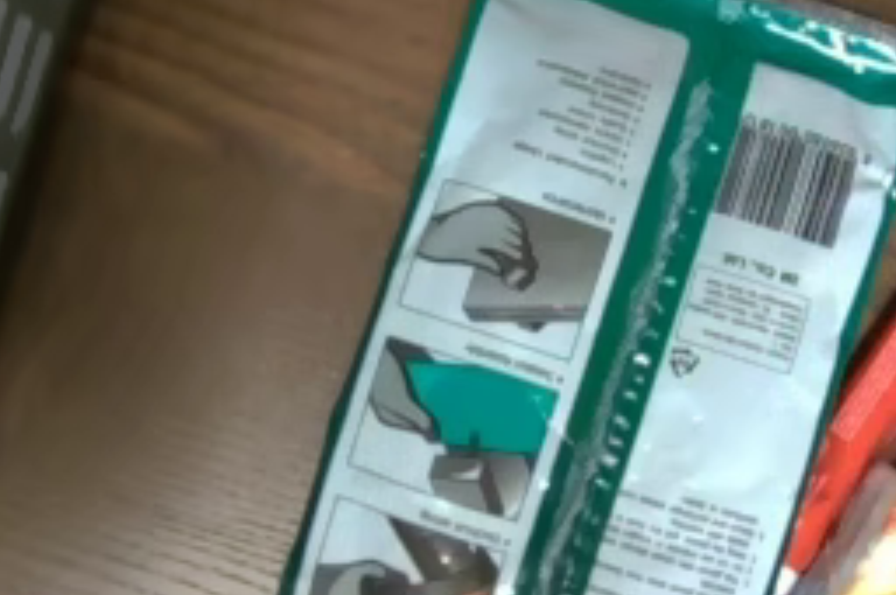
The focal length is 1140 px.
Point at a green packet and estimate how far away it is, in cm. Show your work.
Pixel: (666, 159)
Endpoints: (345, 394), (785, 537)
Size in pixels = sqrt((785 - 345)^2 + (537 - 394)^2) = 463 px
Physical size ≈ 13.1 cm
Depth = focal length * physical size / size in pixels = 1140 * 13.1 / 463 = 32.3 cm
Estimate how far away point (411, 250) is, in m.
0.32
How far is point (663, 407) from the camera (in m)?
0.32
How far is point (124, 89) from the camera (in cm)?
33.2
